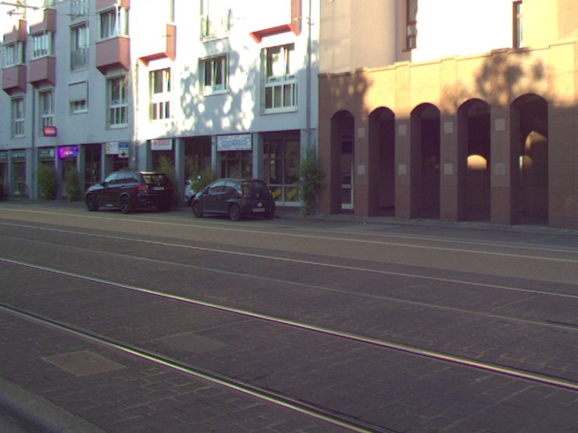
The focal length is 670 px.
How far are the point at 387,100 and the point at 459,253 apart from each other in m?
10.7

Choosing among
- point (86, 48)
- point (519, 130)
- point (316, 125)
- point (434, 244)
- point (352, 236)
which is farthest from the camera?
point (86, 48)

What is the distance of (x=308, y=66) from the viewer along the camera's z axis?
936 inches

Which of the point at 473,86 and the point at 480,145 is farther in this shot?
the point at 480,145

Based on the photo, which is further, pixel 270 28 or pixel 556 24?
pixel 270 28

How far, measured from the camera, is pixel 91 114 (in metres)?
36.7

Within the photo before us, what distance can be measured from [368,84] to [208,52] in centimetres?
951

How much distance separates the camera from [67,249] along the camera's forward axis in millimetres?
11568

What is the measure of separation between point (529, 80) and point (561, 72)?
937 mm

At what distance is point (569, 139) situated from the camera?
53.9ft

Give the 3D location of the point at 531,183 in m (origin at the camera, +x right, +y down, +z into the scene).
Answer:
(7.58, -0.97, 19.96)

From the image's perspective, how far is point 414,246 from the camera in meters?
12.5

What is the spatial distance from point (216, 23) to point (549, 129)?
1509 cm

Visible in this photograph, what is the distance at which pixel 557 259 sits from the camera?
405 inches

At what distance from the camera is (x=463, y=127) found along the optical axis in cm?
1933

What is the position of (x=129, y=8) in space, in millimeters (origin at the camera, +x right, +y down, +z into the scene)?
(-7743, -9911, 33310)

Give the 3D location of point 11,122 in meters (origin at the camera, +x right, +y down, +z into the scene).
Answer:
(-17.47, -5.93, 45.01)

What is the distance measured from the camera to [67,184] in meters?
37.6

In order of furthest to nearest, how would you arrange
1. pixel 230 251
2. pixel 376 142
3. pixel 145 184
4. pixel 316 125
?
1. pixel 145 184
2. pixel 316 125
3. pixel 376 142
4. pixel 230 251

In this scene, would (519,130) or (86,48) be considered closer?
(519,130)

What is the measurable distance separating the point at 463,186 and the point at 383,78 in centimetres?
448

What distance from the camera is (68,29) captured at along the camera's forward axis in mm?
38375

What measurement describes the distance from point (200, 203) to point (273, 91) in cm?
564
